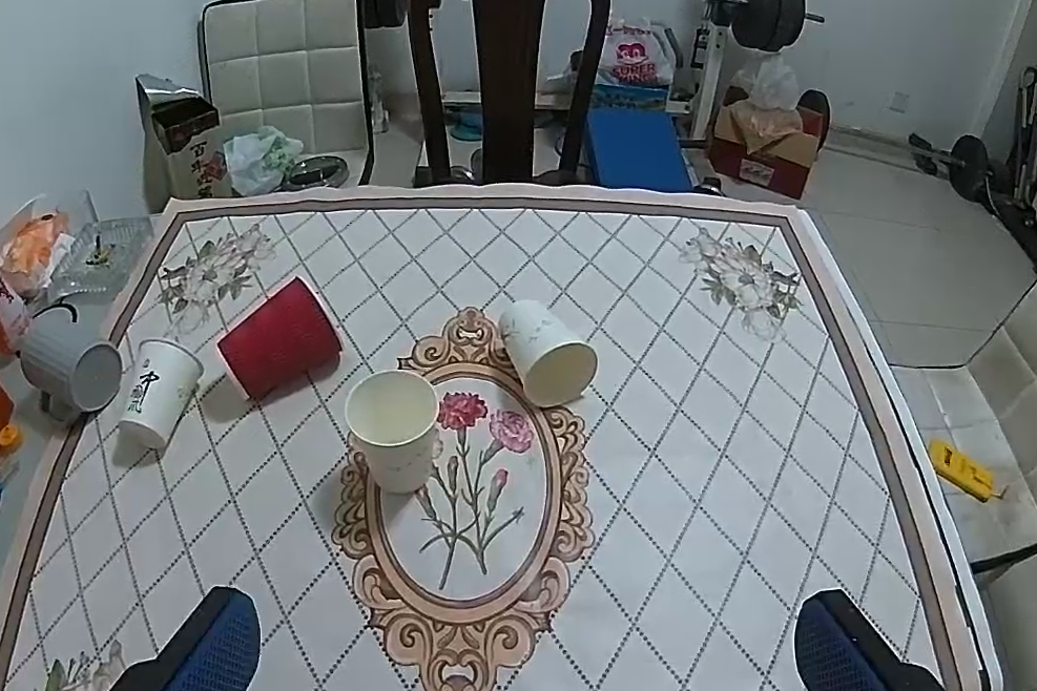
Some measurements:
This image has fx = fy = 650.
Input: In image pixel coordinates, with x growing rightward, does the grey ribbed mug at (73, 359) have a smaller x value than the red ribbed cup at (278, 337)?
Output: yes
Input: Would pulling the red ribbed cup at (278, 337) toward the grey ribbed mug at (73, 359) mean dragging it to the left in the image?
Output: yes
